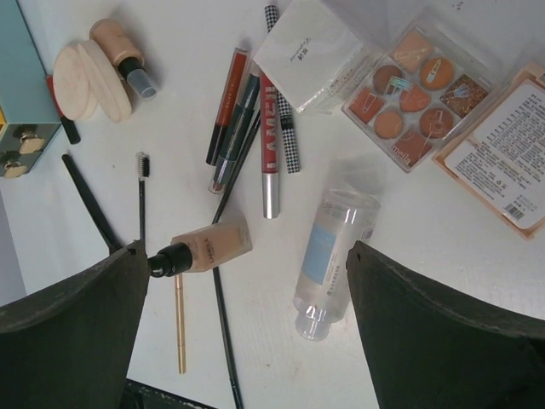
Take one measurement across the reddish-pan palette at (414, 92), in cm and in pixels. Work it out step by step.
Actual size ≈ 6.4 cm
Edges: (379, 60), (454, 129)
Size in pixels = √((454 − 379)² + (129 − 60)²) = 102 px
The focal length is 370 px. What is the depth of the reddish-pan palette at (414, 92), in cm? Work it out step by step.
Distance = focal length × actual size / size in pixels = 370 × 6.4 / 102 = 23.2 cm
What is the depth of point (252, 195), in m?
0.331
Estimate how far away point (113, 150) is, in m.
0.449
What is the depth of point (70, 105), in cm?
46.9
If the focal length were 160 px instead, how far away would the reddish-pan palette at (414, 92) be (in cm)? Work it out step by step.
Distance = focal length × actual size / size in pixels = 160 × 6.4 / 102 = 10.0 cm
